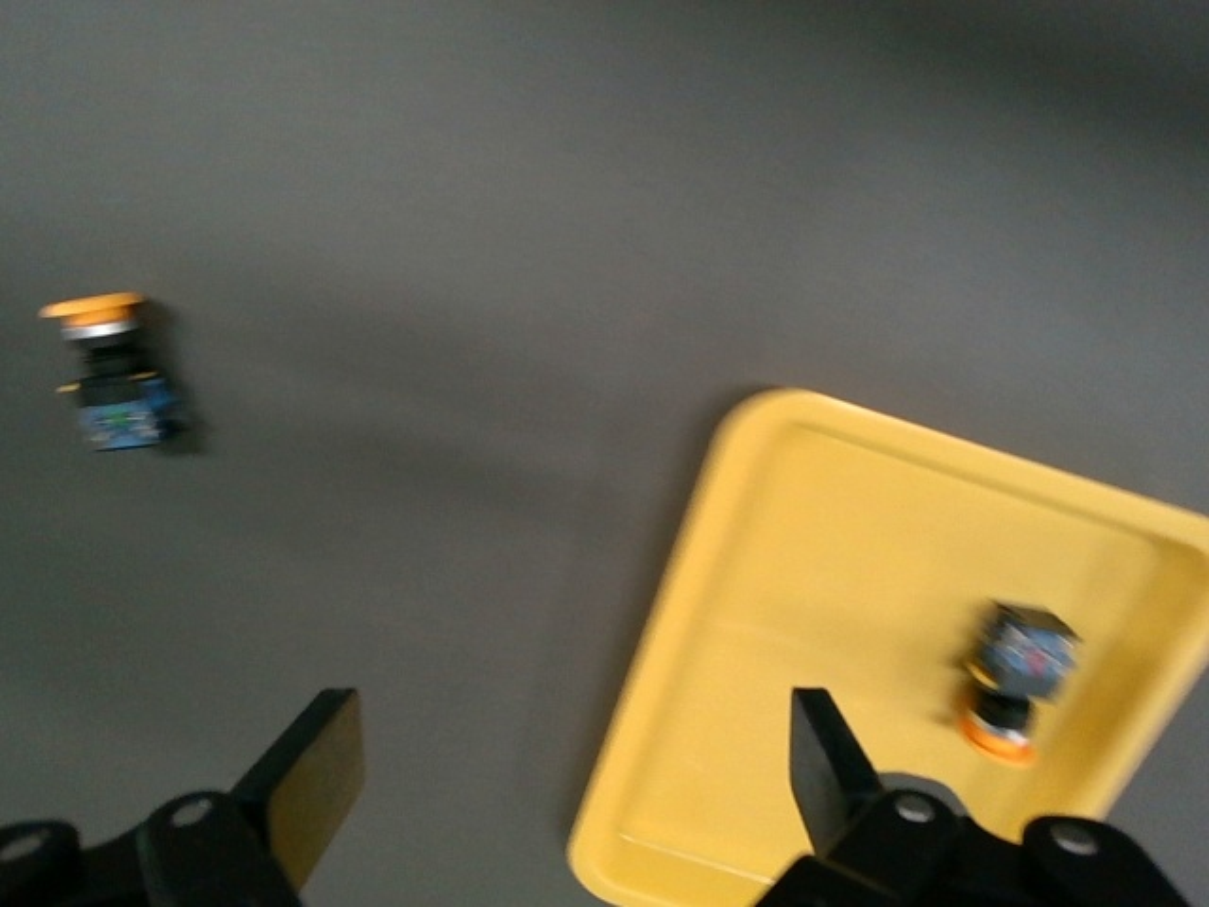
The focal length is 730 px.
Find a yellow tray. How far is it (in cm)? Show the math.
Position in the image: (851, 543)
Opposite edges: (648, 627), (1127, 779)
Apparent size = sqrt((1127 - 648)^2 + (779 - 627)^2) = 503 px
Actual size: about 27.0 cm
Depth = focal length * actual size / apparent size = 730 * 27.0 / 503 = 39.2 cm
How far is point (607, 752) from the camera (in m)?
0.414
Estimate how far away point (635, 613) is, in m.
0.413
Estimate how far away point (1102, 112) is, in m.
0.321
